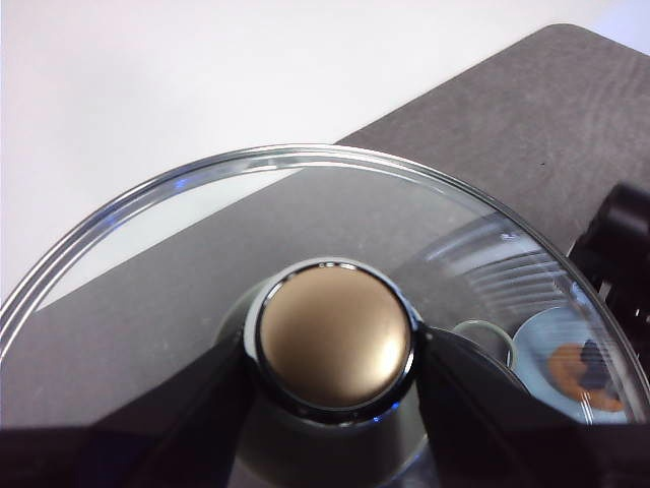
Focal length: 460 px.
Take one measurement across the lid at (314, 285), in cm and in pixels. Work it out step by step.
Physical size ≈ 21.9 cm
Edges: (17, 288), (585, 283)
Apparent size = √((585 − 17)² + (288 − 283)²) = 568 px
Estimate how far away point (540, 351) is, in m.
0.509
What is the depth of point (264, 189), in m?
0.789
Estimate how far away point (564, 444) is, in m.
0.062
